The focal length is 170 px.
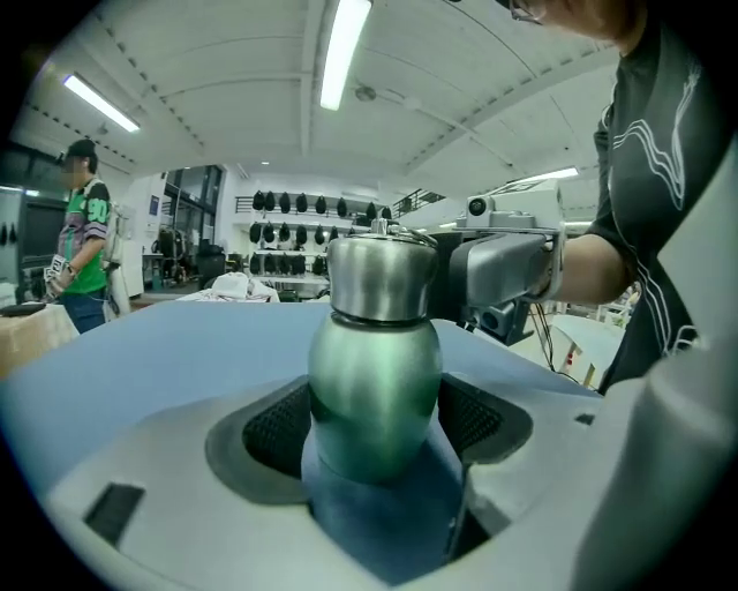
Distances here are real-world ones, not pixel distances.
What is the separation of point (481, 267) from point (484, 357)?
23.0cm

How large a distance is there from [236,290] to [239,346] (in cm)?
94.8

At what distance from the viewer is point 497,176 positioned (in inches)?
102.04

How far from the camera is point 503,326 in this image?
0.417 feet

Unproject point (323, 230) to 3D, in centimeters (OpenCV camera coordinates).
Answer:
(-68.2, -88.4, 233.3)

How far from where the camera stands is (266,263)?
2118 mm

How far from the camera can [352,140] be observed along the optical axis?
225.2 centimetres

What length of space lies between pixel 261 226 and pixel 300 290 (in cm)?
113.0

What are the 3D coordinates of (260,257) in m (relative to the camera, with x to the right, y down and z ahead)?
(-1.495, -0.465, 2.076)

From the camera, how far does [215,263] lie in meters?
2.11

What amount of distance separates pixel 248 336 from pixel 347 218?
2.54 m

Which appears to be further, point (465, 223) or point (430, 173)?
point (430, 173)

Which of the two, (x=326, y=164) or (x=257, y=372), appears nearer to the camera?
(x=257, y=372)

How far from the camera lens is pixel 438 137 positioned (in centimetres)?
199.6

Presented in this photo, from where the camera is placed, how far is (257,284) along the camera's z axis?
1.05m

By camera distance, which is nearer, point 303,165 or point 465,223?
point 465,223

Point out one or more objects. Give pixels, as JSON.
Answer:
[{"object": "bottle", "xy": [375, 394]}]

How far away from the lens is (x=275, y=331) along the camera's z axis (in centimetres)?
28.7
